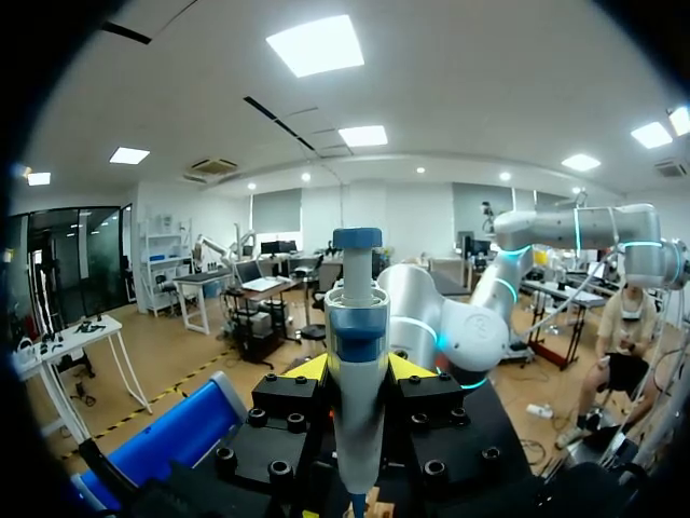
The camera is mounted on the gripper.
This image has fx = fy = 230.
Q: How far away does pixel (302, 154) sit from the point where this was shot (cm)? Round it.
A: 344
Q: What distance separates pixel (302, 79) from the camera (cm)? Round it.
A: 145
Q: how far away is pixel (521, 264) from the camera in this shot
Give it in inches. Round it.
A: 19
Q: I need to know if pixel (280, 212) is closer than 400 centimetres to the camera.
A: No.
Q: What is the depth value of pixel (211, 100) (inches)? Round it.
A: 56
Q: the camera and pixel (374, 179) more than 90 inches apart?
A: Yes.
